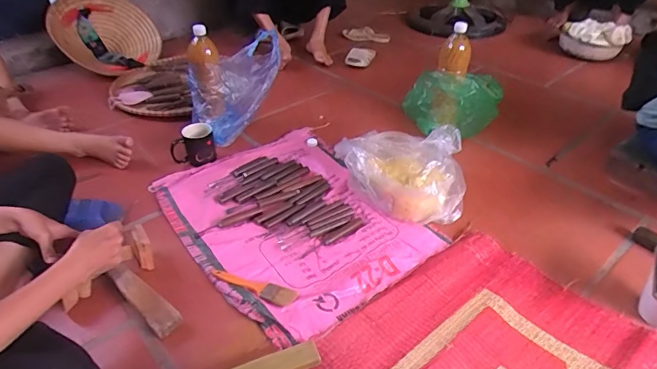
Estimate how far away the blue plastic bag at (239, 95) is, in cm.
124.7
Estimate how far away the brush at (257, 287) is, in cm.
85.6
